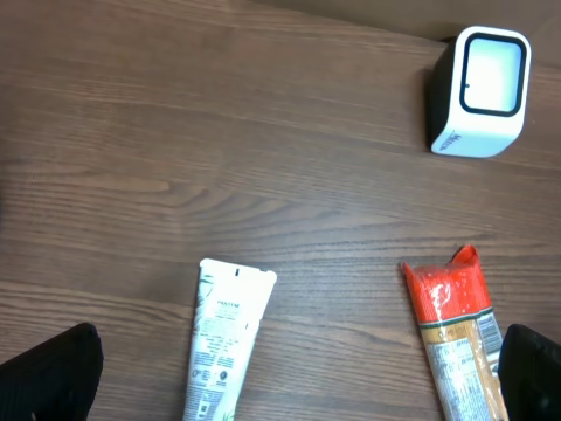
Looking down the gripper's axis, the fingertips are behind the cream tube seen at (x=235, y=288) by 22.8 cm.
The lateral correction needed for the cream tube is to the left.
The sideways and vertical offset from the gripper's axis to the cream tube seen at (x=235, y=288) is 5.9 cm to the left and 15.7 cm down.
